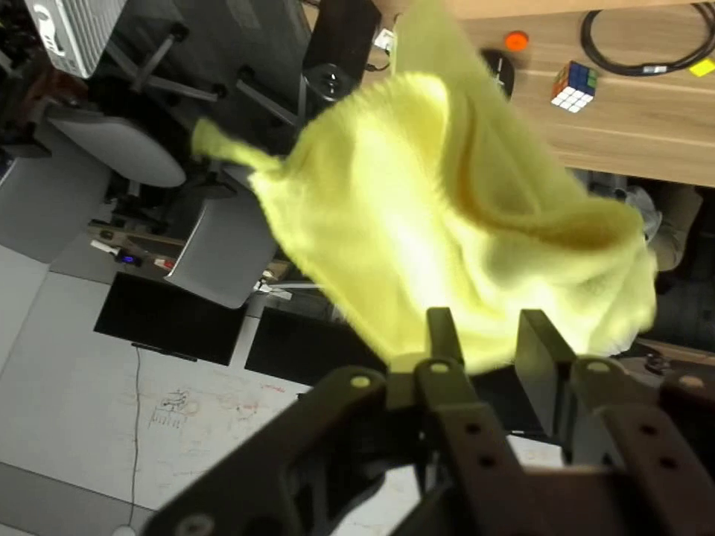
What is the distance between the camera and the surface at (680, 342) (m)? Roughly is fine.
It's 3.00 meters away.

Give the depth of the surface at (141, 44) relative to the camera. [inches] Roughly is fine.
I'd say 108 inches.

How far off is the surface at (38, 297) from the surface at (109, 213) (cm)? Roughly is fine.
It's about 119 centimeters.

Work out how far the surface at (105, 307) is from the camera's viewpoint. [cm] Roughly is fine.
It's roughly 360 centimeters from the lens.

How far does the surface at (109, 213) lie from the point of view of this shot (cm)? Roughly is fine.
I'd say 335 centimeters.

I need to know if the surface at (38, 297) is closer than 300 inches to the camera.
Yes.

